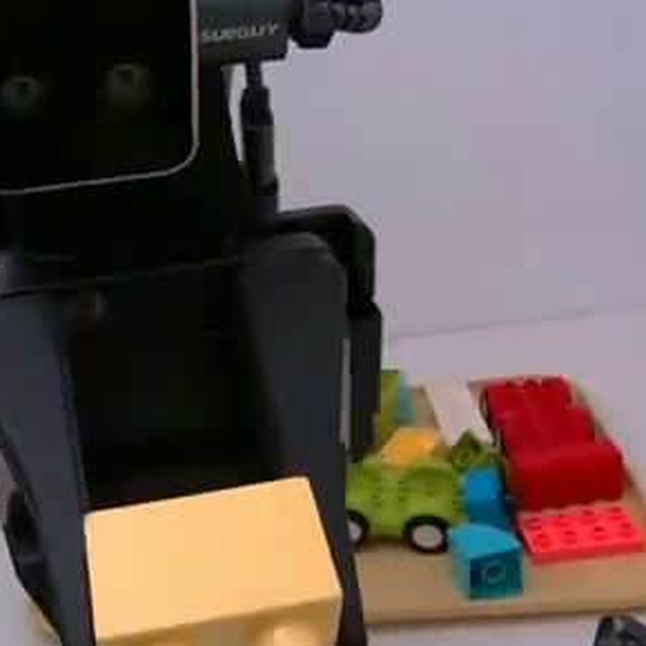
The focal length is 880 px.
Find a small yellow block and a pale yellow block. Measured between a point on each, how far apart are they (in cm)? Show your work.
Small yellow block: at (413, 444), depth ≈ 60.3 cm
Pale yellow block: at (214, 589), depth ≈ 11.1 cm
Offset in the image plane ≈ 14.6 cm
Depth offset = 60.3 − 11.1 = 49.2 cm
Total distance = √(offset in the image plane² + depth offset²) = √(14.6² + 49.2²) = 51.3 cm
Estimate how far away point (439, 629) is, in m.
0.475
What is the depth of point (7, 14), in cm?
13.7
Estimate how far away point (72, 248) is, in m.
0.186
